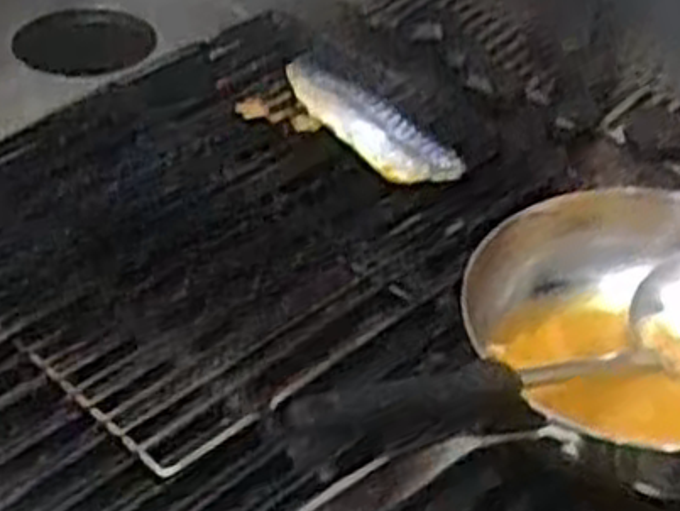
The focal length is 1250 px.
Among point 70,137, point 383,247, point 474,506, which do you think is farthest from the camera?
point 70,137

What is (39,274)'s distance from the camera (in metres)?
0.82

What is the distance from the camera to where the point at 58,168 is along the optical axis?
2.954 feet

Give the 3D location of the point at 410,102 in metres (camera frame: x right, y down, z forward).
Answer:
(0.052, -0.113, 0.921)

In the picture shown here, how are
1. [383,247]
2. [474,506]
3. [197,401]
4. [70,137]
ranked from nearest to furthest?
1. [474,506]
2. [197,401]
3. [383,247]
4. [70,137]

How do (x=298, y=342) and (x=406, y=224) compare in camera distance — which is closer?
(x=298, y=342)

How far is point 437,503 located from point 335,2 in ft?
2.08

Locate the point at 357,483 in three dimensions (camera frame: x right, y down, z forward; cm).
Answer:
(0.8, 10.0, 54.9)

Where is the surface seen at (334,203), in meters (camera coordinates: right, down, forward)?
(-0.004, -0.035, 0.860)

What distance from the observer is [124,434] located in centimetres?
68.8

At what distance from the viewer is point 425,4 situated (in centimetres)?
109.0

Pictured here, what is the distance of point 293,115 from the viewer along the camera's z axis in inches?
36.04

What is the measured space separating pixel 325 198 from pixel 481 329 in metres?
0.18

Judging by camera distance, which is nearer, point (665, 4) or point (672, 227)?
point (672, 227)

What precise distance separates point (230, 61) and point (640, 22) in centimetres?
32.0

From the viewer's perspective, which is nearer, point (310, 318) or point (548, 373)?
point (548, 373)

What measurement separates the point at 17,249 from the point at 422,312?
10.89 inches

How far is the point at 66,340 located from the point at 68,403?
4.7 cm

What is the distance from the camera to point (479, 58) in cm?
101.2

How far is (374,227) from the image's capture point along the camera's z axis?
838mm

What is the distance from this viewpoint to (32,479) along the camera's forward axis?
0.69 metres

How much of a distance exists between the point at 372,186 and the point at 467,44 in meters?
0.22

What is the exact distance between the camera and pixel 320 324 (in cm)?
77.4
